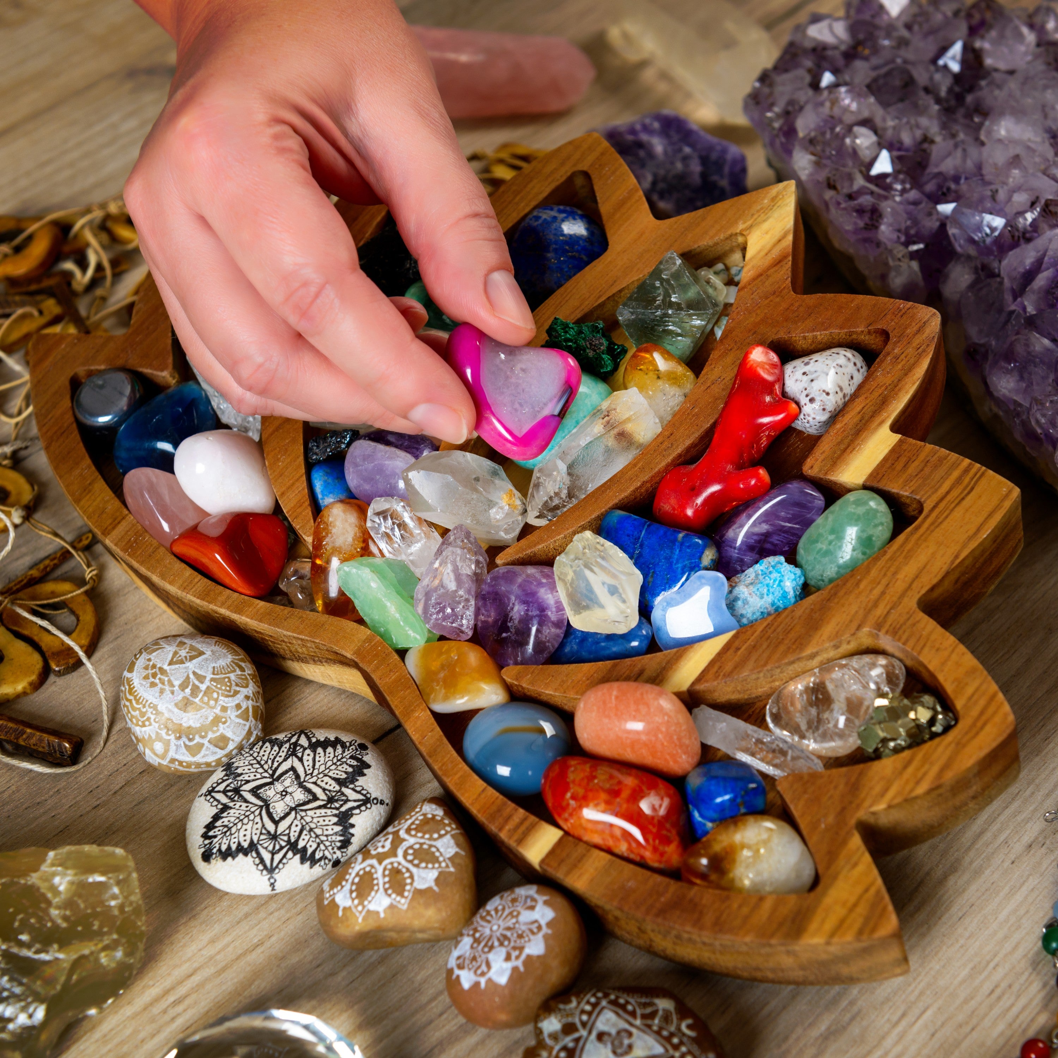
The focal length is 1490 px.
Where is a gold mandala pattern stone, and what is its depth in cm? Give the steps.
Position in the image: (192, 703)
Edges: (122, 689), (263, 715)
Span in the image = sqrt((263 - 122)^2 + (715 - 689)^2) = 143 px
Physical span: about 3.7 cm
Distance = focal length * physical span / span in the image = 1490 * 3.7 / 143 = 38.6 cm
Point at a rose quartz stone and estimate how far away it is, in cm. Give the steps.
Position in the image: (505, 72)
Edges: (431, 61), (591, 80)
Span in the image = sqrt((591 - 431)^2 + (80 - 61)^2) = 161 px
Physical span: about 5.9 cm
Distance = focal length * physical span / span in the image = 1490 * 5.9 / 161 = 54.6 cm
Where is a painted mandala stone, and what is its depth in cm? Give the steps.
Position in the image: (289, 812)
Edges: (192, 858), (388, 765)
Span in the image = sqrt((388 - 192)^2 + (858 - 765)^2) = 217 px
Physical span: about 5.4 cm
Distance = focal length * physical span / span in the image = 1490 * 5.4 / 217 = 37.1 cm
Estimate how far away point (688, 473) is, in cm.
37.7
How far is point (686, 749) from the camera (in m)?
0.342
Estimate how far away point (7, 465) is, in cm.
46.3
